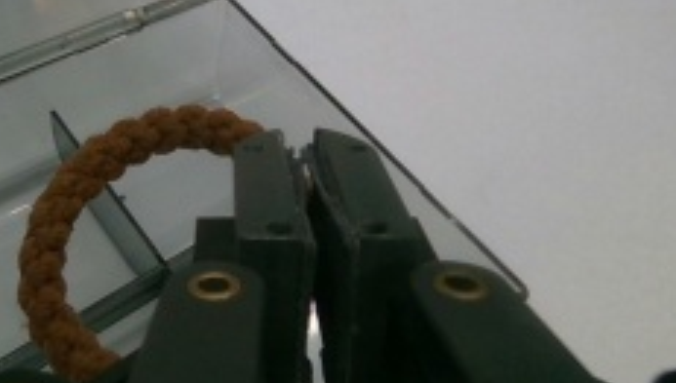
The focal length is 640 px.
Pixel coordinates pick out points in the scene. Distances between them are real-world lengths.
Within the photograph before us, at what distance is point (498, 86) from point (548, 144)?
0.031 m

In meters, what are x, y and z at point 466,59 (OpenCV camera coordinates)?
(0.053, -0.055, 0.274)

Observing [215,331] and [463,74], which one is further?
[463,74]

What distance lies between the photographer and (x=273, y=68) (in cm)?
19.0

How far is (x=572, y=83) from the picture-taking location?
11.12 inches

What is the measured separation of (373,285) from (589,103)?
0.738 feet

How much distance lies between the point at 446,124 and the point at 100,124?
5.04 inches

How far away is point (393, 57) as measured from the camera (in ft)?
0.865

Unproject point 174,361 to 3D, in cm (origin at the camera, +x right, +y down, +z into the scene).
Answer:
(-1.5, 1.6, 5.9)

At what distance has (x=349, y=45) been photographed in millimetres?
261

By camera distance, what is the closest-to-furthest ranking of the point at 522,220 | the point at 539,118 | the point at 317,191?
the point at 317,191
the point at 522,220
the point at 539,118

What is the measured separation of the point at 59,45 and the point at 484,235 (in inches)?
5.85

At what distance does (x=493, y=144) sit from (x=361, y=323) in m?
0.181

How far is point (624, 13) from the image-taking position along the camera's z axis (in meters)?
0.322

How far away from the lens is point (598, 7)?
0.320 m

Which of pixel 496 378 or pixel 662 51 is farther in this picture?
pixel 662 51

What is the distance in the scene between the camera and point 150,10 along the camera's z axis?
0.182 m

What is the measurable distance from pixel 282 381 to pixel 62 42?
0.127 metres

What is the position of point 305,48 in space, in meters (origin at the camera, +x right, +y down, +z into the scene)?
(-0.013, -0.058, 0.254)

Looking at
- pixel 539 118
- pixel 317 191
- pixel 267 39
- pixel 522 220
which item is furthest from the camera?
pixel 539 118

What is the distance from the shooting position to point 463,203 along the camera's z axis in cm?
23.0

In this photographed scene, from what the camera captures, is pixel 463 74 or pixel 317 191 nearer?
pixel 317 191

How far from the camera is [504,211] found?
23.2cm
